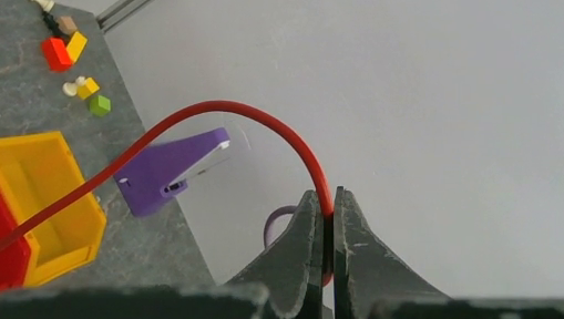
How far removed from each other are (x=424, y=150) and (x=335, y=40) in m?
0.26

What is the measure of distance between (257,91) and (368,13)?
0.26 meters

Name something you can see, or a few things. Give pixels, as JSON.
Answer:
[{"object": "red cable", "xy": [224, 106]}]

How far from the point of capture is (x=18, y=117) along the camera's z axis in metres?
0.74

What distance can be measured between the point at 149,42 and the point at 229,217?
401 millimetres

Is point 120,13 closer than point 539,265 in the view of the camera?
No

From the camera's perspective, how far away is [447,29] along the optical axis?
789 mm

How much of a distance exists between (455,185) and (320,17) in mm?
392

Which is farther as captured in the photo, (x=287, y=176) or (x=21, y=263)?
(x=287, y=176)

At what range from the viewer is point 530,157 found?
0.76m

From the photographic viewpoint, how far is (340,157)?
2.896 ft

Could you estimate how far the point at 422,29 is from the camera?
2.638ft

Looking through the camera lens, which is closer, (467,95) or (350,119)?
(467,95)

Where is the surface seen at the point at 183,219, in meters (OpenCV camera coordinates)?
(-0.188, 0.116, 0.960)

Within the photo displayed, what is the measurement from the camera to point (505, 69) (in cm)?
75.7

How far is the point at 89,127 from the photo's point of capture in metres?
0.85

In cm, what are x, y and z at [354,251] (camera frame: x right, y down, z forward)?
(1.4, 1.8, 9.4)

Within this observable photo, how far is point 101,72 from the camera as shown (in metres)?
0.95
